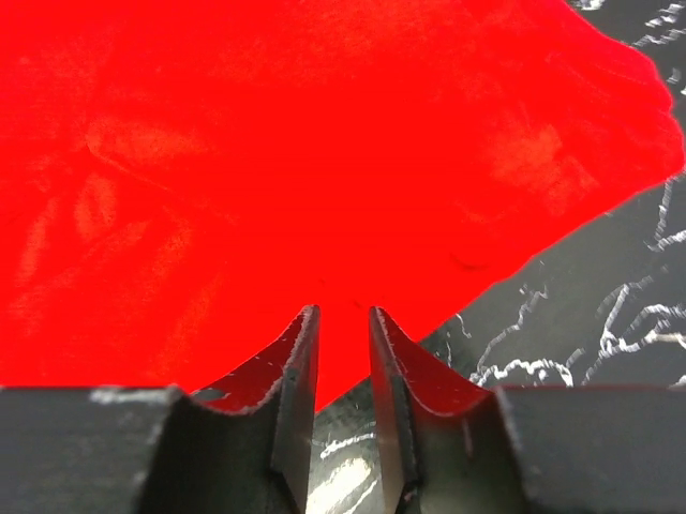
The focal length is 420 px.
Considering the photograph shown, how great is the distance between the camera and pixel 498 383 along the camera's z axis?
21.8 centimetres

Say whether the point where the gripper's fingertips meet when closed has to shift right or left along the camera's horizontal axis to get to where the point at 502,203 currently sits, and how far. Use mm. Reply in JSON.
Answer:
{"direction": "right", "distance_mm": 75}

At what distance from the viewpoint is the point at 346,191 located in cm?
19.1

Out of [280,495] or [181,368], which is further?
[181,368]

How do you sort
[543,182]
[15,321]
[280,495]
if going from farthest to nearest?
[543,182] > [15,321] > [280,495]

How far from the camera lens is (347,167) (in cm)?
19.1

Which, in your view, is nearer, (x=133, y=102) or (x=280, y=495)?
(x=280, y=495)

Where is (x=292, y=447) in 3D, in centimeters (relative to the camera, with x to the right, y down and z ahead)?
(-1.2, 3.9, 8.7)

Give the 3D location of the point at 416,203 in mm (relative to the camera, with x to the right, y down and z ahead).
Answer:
(32, -27, 196)

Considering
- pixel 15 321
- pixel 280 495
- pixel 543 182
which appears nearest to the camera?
pixel 280 495

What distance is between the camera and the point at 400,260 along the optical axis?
200mm

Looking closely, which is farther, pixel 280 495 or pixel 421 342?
pixel 421 342

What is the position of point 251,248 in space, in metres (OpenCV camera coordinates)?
(-0.042, -0.006, 0.186)

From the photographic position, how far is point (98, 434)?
0.105 feet

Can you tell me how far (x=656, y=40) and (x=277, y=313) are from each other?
263 mm

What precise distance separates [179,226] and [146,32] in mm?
85

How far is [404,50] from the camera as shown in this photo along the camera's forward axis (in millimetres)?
198

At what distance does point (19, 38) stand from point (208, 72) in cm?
7.9

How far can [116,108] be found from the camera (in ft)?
0.57

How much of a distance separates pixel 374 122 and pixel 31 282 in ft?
0.53

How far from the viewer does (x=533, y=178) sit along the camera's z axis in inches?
7.77

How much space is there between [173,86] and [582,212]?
0.20 metres

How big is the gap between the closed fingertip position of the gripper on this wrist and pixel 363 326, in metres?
0.05

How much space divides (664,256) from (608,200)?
0.06 m

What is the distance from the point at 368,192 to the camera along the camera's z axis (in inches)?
7.60

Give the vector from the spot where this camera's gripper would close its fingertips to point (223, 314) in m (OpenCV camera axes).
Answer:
(-0.052, 0.004, 0.035)

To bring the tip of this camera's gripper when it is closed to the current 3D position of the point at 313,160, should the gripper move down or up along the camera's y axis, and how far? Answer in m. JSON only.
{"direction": "up", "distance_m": 0.065}
